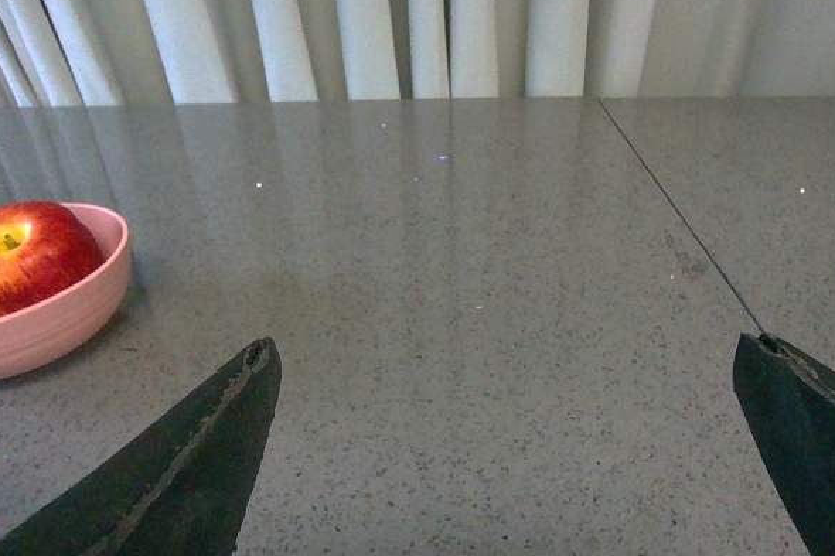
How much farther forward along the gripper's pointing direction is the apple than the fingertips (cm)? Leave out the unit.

19.0

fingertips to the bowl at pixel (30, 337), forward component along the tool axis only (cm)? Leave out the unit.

13.7

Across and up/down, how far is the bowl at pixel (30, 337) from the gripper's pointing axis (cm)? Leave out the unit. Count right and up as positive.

(-21.7, -12.0)

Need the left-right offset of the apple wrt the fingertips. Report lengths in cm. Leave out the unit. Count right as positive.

-23.6

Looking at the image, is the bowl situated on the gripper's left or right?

left

